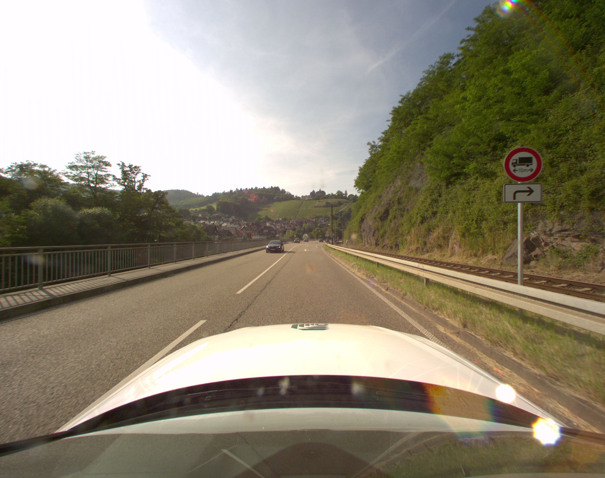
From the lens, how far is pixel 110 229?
36767 millimetres

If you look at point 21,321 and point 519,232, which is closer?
point 21,321

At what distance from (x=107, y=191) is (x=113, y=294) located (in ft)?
185

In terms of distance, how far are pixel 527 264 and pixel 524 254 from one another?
1.65 feet

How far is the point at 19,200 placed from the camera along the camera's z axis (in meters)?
33.1

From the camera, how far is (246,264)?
47.6 ft

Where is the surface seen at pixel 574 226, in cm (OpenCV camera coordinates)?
(1146, -45, 970)

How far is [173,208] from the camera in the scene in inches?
2386

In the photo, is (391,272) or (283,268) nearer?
(391,272)

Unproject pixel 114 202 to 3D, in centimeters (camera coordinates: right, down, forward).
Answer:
(-3575, -655, 4222)

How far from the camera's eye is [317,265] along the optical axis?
1328 cm

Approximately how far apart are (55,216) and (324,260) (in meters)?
36.8

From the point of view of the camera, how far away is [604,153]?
9764mm

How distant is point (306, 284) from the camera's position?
7.74 meters

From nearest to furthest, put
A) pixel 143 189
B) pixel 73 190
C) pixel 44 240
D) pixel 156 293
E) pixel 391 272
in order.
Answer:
pixel 156 293, pixel 391 272, pixel 44 240, pixel 73 190, pixel 143 189

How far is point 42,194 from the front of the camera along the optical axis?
34048mm

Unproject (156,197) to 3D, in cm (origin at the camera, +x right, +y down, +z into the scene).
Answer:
(-3678, -984, 5560)

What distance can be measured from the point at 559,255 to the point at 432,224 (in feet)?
34.6

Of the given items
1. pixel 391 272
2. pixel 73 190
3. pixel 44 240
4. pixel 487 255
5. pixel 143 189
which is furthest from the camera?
pixel 143 189

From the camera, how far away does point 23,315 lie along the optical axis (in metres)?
4.90

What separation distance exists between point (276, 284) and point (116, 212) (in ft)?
154

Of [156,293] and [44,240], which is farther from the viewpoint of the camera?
[44,240]

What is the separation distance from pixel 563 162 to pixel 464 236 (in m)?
6.36
